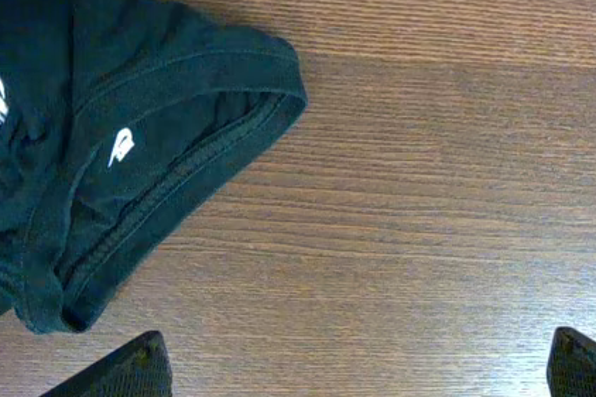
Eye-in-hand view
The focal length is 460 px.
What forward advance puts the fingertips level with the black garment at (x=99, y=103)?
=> Around 12.4 cm to go.
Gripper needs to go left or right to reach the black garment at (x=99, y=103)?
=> Left.
